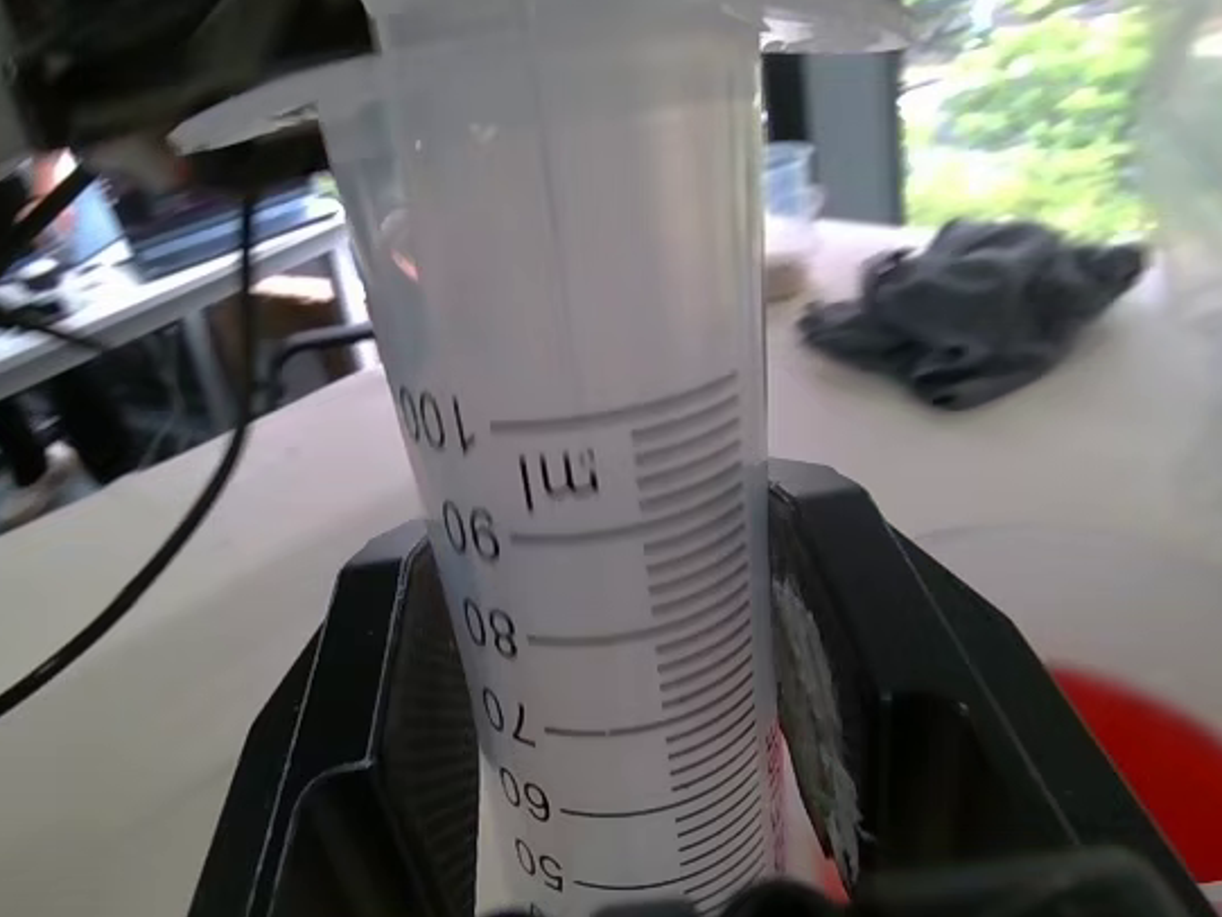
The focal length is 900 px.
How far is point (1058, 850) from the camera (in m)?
0.06
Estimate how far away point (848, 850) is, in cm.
6.9
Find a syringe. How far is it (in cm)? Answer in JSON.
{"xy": [543, 150], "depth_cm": 6.3}
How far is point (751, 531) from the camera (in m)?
0.08
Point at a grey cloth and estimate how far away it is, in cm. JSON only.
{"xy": [970, 319], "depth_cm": 47.0}
